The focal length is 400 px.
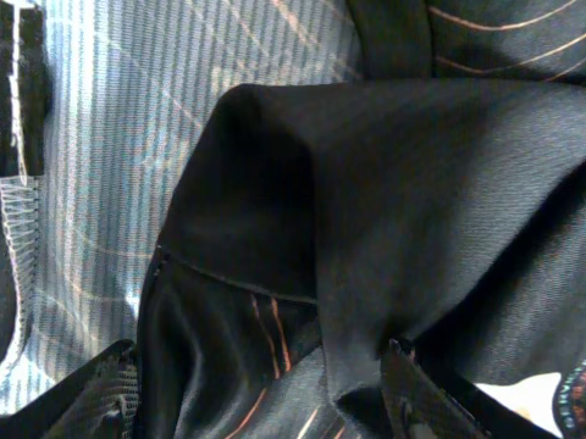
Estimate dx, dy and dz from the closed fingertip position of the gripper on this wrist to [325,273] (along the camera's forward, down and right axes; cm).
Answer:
(0.0, -2.1, 1.6)

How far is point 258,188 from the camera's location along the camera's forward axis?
9.3 centimetres

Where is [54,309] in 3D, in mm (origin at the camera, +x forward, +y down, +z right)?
(89, 21, -56)

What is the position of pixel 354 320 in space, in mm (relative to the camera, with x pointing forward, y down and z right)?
(97, 24, 15)

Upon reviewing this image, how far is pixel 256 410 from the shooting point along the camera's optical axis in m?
0.099

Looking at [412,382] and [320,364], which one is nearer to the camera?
[412,382]

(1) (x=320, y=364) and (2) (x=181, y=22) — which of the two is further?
(1) (x=320, y=364)

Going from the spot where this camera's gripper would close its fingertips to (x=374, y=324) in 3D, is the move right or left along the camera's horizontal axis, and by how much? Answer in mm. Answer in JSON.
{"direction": "right", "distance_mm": 28}

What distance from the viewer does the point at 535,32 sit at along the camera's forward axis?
0.309ft

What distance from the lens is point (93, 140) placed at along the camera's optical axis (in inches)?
3.23

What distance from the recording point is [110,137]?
83 millimetres

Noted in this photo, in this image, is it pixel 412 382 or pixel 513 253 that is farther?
pixel 513 253

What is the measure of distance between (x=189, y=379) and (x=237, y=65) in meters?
0.074

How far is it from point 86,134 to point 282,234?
1.93 inches

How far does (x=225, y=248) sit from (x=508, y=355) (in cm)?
7.4

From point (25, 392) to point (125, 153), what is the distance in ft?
0.208

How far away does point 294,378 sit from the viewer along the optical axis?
101mm

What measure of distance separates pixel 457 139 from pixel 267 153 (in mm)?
43

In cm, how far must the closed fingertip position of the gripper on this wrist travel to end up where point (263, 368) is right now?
0.4

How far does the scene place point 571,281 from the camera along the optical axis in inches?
4.02

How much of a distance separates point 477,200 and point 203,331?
0.234ft

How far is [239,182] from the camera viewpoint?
9.2cm

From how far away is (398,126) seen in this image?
0.297ft

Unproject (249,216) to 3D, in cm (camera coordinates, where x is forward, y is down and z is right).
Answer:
(9.4, -0.1, -1.0)
